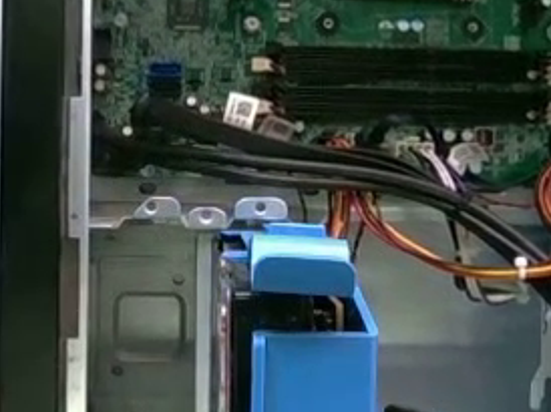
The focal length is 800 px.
Depth estimate for the surface at (330,127), please.
Answer: About 0.401 meters from the camera.
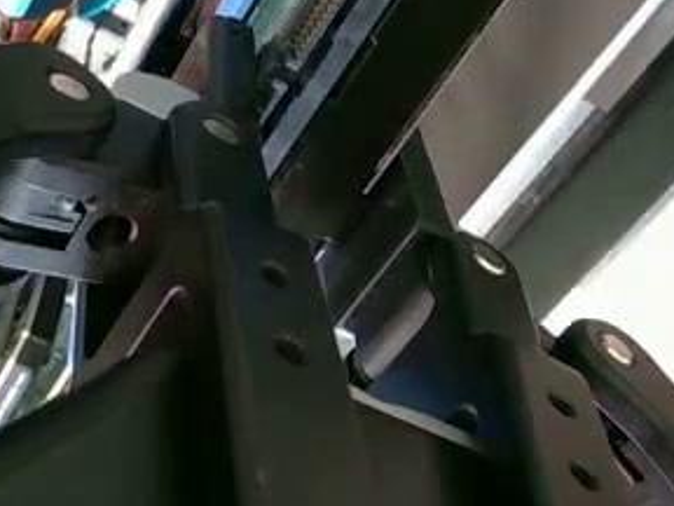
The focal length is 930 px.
Depth estimate for the surface at (380,340), please.
Answer: About 0.130 meters from the camera.
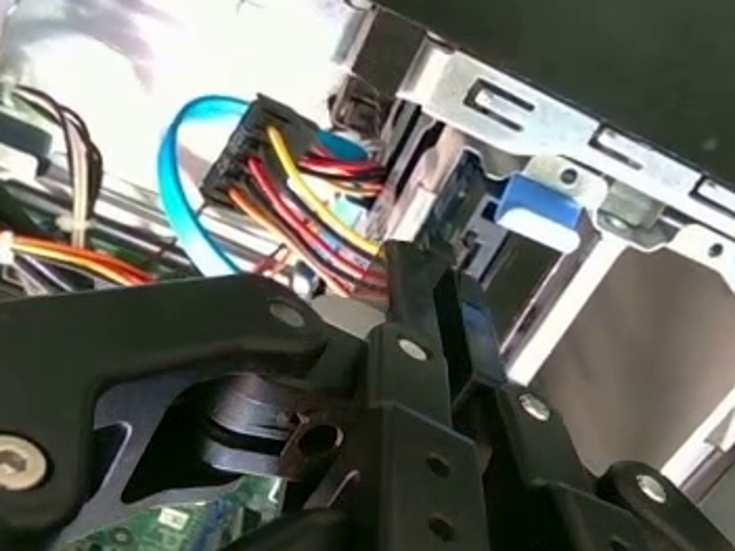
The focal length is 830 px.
Depth estimate for the surface at (673,399), please.
Answer: About 0.235 meters from the camera.
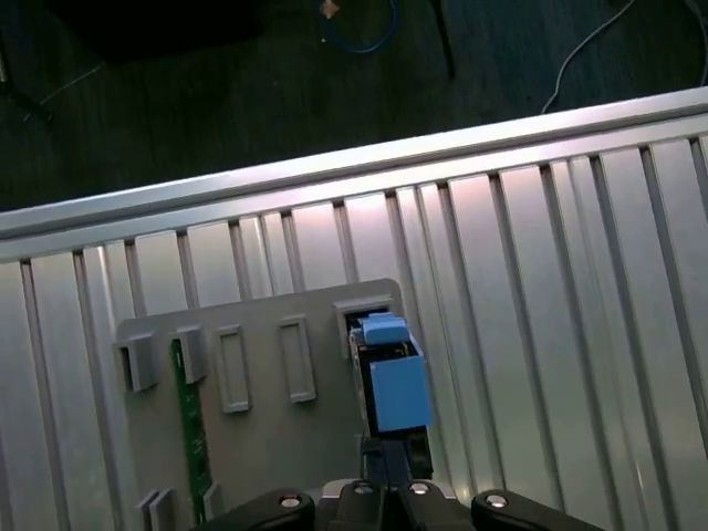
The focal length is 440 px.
Depth estimate for the surface at (120,447), please.
Answer: About 0.315 meters from the camera.
